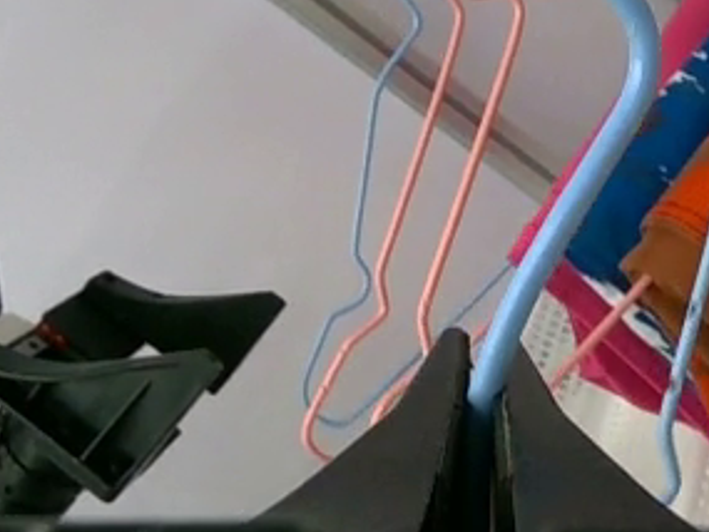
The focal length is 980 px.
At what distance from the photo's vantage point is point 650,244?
0.400 meters

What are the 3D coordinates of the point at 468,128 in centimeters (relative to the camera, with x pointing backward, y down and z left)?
(-86.7, -12.4, -10.4)

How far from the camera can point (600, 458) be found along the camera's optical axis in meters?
0.091

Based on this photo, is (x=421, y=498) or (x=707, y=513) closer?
(x=421, y=498)

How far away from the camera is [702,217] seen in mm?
388

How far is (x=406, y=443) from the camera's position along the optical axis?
0.318ft

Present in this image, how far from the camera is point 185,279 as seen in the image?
0.916m

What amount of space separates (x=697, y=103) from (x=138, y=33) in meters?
0.549

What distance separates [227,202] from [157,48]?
0.489 feet

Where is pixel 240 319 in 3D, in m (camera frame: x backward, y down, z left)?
(-0.577, 0.030, 0.064)

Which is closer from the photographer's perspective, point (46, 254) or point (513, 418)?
point (513, 418)

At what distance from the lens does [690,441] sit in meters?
0.737

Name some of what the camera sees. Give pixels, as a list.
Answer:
- light blue hanger (640, 58)

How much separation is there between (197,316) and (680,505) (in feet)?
1.268

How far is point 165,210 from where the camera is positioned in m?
0.900

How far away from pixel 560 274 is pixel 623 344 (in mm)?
56

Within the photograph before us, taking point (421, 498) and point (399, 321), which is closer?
point (421, 498)

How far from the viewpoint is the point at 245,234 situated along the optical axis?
0.925 metres
